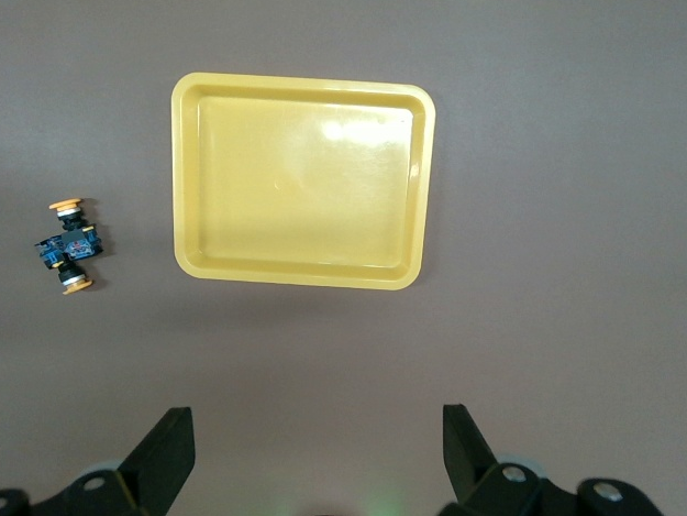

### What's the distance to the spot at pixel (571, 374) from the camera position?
about 0.620 m

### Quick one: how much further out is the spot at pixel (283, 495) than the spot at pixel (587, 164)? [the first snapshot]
about 0.120 m

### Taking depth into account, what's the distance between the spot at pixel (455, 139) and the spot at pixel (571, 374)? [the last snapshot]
about 0.383 m

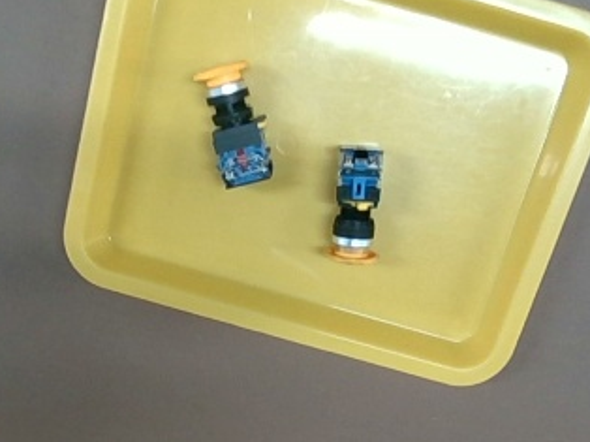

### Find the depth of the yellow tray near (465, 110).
about 0.514 m

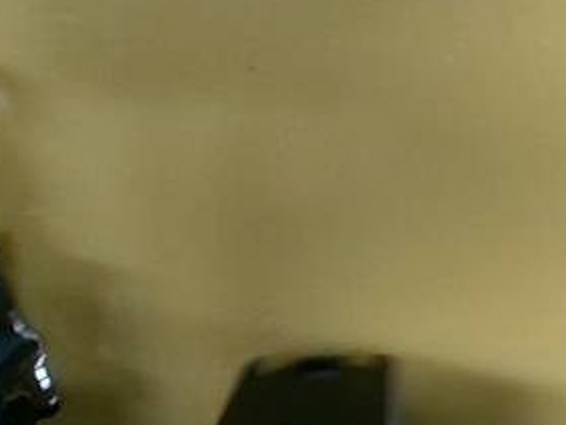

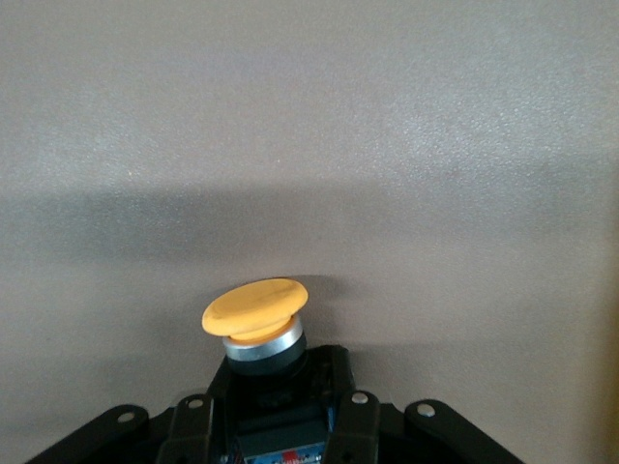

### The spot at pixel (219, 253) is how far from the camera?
about 0.153 m

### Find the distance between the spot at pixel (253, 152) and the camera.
about 0.147 m

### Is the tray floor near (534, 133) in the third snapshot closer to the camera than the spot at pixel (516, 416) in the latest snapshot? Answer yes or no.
yes

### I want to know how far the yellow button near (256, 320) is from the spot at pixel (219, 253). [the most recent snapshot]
about 0.040 m

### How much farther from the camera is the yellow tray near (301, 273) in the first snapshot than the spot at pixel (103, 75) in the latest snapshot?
0.433 m

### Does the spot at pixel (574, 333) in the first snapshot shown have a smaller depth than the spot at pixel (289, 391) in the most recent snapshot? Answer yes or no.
no

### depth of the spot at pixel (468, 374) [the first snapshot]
about 0.625 m

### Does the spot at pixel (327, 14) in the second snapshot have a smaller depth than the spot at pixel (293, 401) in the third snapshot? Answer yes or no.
no

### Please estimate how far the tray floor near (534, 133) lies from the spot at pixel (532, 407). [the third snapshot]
about 0.054 m

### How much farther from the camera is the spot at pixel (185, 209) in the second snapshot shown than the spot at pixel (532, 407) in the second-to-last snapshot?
0.392 m

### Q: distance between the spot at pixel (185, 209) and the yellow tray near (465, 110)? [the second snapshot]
about 0.210 m

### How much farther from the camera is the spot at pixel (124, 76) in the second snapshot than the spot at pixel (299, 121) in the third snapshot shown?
0.369 m

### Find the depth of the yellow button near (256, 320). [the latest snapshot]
about 0.125 m

